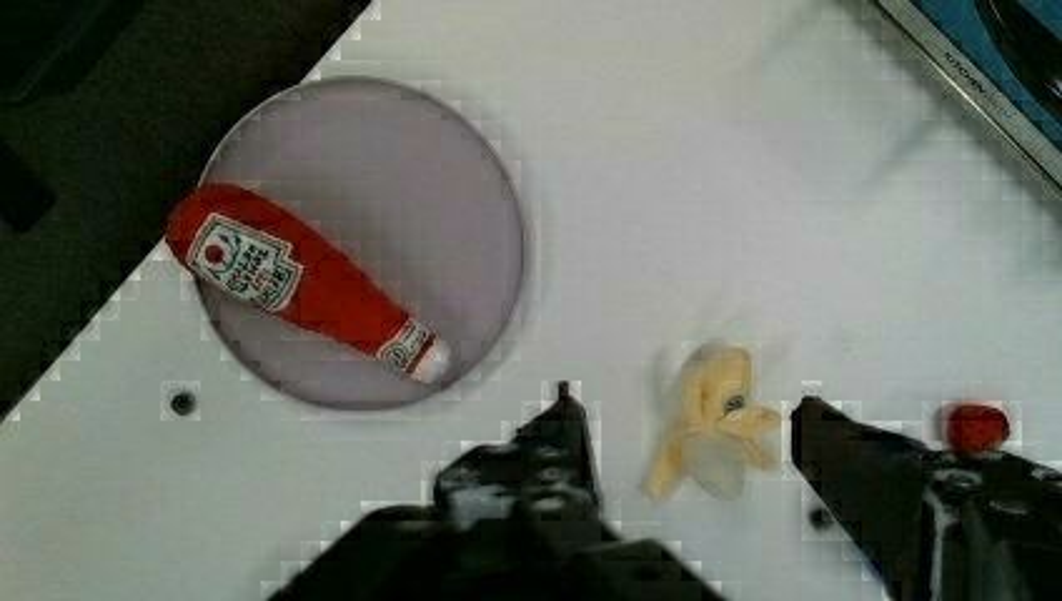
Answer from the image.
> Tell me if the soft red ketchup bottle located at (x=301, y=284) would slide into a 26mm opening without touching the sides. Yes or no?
No
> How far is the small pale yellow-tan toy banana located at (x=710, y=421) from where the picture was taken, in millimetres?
604mm or so.
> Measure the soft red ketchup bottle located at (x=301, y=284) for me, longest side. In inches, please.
It measures roughly 8.2in.
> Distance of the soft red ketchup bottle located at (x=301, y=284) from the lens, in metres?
It's roughly 0.535m from the lens.
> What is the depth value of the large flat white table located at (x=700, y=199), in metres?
I'd say 0.607m.
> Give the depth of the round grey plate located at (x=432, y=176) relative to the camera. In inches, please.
The depth is 23.7in.
